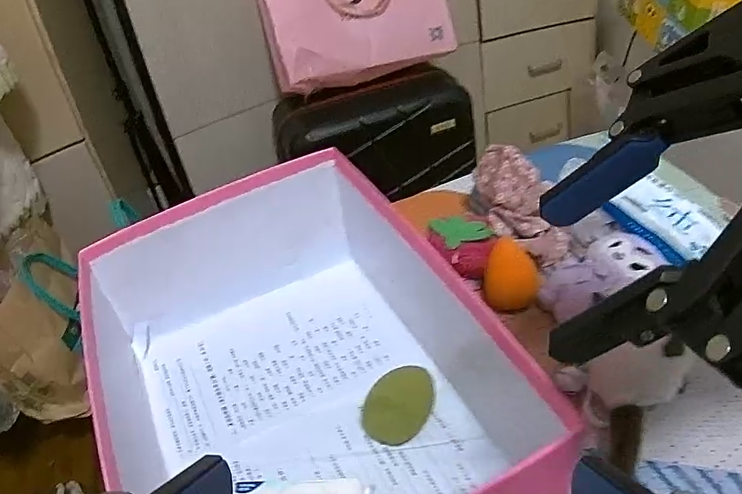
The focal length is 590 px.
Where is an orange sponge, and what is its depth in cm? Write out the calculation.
Pixel: (509, 274)
Endpoints: (505, 312), (518, 244)
Apparent size = sqrt((518 - 505)^2 + (312 - 244)^2) = 69 px
Real size: about 5.2 cm
Depth = focal length * real size / apparent size = 590 * 5.2 / 69 = 44.5 cm
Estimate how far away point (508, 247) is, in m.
0.426
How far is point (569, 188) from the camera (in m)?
0.221
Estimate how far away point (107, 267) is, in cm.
38.9
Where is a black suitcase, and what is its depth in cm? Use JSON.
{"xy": [372, 130], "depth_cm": 97.6}
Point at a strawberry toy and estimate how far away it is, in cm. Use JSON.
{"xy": [461, 240], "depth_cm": 44.8}
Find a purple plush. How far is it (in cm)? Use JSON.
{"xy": [601, 271], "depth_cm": 40.8}
